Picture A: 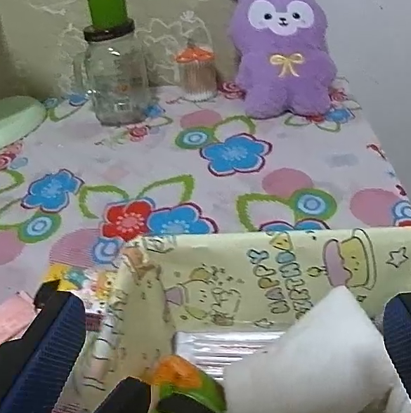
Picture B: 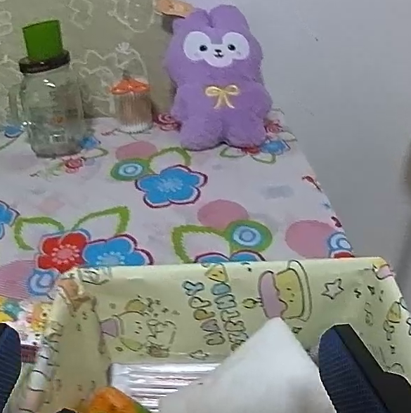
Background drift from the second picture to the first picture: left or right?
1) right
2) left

1) right

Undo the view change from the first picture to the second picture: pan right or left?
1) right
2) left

2) left

